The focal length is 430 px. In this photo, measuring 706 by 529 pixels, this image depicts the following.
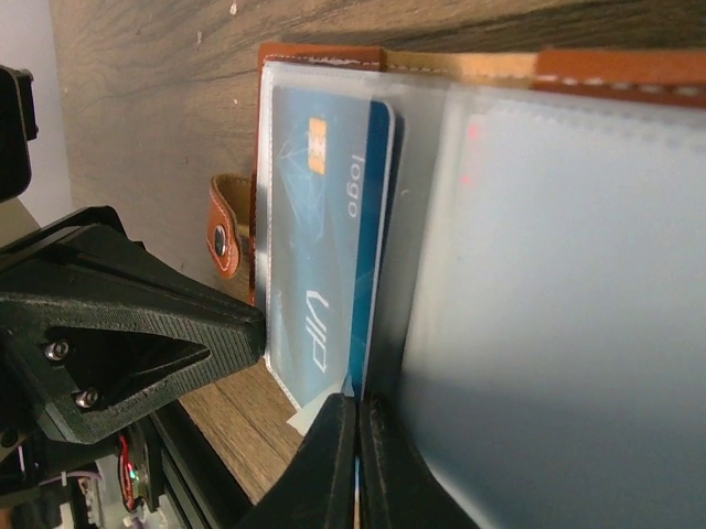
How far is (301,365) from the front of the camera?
117mm

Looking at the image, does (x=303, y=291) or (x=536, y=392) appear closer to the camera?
(x=536, y=392)

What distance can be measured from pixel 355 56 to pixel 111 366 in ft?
0.441

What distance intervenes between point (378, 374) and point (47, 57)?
0.648 meters

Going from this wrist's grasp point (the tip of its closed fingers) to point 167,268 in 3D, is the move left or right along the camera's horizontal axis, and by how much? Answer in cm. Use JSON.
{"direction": "left", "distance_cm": 6.4}

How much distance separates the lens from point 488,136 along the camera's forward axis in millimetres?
69

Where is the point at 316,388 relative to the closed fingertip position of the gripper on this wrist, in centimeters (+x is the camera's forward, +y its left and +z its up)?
(1.6, 1.1, 0.2)

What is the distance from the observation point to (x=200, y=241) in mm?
199

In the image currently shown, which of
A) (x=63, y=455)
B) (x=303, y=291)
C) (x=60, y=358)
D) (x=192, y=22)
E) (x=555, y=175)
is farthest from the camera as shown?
(x=63, y=455)

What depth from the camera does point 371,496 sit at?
0.197ft

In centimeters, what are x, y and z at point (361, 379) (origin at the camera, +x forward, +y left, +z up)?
(9.3, -0.2, -2.5)

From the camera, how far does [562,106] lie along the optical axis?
0.060m

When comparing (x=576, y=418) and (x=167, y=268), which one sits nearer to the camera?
(x=576, y=418)

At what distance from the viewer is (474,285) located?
0.075 meters

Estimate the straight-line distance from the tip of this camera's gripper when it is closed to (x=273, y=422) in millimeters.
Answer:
80

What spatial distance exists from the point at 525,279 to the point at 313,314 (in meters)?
0.054

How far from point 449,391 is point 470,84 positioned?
0.056m

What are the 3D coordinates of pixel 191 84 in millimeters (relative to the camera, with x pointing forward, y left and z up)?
(185, 69, 78)

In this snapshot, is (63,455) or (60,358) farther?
(63,455)

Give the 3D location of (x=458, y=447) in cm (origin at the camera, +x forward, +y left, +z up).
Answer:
(8.4, -2.1, -3.6)

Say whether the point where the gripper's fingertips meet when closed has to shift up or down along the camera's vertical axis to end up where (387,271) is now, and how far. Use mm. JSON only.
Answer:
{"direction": "up", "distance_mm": 33}

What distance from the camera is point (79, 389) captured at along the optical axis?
14.3 cm

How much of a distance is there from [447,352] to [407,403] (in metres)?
0.019

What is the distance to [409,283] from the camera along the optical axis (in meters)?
0.087

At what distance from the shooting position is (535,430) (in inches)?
2.75

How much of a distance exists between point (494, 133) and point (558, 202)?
0.60 inches

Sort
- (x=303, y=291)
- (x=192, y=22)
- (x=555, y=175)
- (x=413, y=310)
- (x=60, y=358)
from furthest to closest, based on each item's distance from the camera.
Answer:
(x=192, y=22) → (x=60, y=358) → (x=303, y=291) → (x=413, y=310) → (x=555, y=175)
